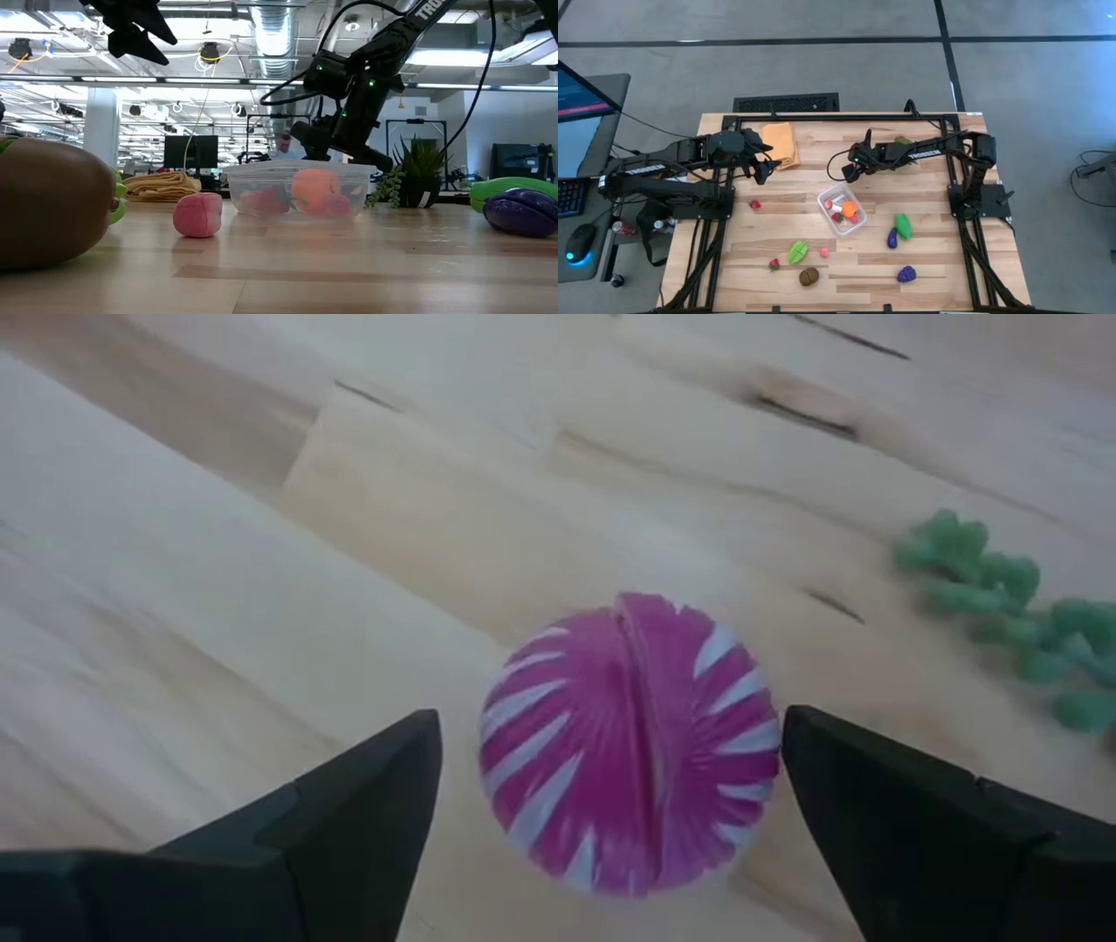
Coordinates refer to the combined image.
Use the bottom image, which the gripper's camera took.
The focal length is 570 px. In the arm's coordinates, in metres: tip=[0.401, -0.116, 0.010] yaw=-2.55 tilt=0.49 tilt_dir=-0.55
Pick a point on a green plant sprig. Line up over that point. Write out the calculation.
Green plant sprig: pixel (1010, 600)
Spot straight below the gripper: (615, 728)
Gap right in the image ≈ 0.076 m
Gap up in the image ≈ 0.026 m
Image right, in the arm's axes = (cos(yaw), sin(yaw)) = (cos(-2.55), sin(-2.55)) = (-0.830, -0.558)
Image up, in the arm's axes = (-sin(yaw), cos(yaw)) = (0.558, -0.830)
Move = gap right * image right + gap up * image up = 0.076 * (-0.830, -0.558) + 0.026 * (0.558, -0.830) = (-0.049, -0.064) m
Goal = tip + move = (0.401, -0.116) + (-0.049, -0.064) = (0.352, -0.180) m
Length of the move = sqrt((-0.049)^2 + (-0.064)^2) = 0.081 m
Lined up to begin with (within 0.02 m)? 0.081 >= 0.02, so no
